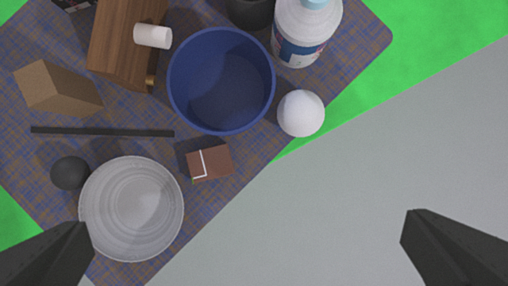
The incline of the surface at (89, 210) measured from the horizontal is 55 degrees.
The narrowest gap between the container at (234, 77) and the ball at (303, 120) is 1 centimeter.
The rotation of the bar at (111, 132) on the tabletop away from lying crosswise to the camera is 2 degrees.
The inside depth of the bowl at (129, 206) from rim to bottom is 3 centimeters.
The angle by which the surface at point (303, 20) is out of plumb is 37 degrees.
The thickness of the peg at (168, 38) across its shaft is 2 centimeters.
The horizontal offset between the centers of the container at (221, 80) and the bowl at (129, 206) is 18 centimeters.
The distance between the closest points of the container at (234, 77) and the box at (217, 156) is 1 centimeter.
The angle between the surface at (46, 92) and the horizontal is 1 degree.
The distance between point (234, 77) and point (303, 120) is 11 centimeters.
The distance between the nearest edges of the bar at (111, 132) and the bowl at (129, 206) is 4 centimeters.
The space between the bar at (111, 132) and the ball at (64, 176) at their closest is 3 centimeters.
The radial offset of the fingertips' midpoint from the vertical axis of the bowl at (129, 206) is 15 centimeters.
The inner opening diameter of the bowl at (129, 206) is 12 centimeters.
